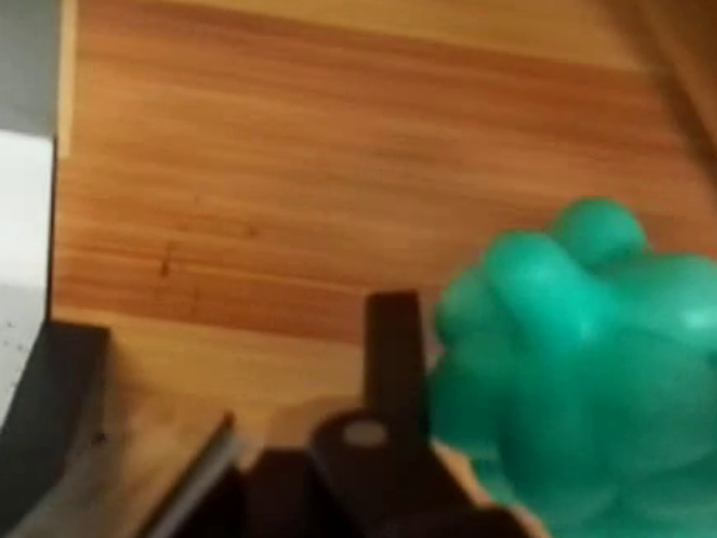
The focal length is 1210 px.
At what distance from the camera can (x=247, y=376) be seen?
230 mm

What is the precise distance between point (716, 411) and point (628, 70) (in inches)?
2.71

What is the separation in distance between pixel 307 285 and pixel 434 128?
3.9 centimetres

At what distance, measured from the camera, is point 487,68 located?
19.6 centimetres

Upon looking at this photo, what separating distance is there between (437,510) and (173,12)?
0.11 meters

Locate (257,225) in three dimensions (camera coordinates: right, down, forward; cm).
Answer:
(-1.8, -0.8, 21.3)

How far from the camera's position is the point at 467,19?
192mm

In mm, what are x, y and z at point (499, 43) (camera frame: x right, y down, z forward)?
(23, -36, 194)

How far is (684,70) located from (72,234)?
108 mm

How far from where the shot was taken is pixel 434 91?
19.9 centimetres

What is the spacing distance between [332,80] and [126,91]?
34mm

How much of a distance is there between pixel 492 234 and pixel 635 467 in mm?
73

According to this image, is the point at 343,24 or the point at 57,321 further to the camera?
the point at 57,321

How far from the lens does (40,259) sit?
21.9cm

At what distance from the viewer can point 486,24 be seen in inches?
7.56

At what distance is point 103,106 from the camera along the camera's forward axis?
203 mm

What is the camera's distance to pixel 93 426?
0.22 meters

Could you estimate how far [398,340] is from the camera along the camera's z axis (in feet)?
0.49

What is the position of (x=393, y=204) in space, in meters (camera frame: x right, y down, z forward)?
(0.006, -0.011, 0.210)
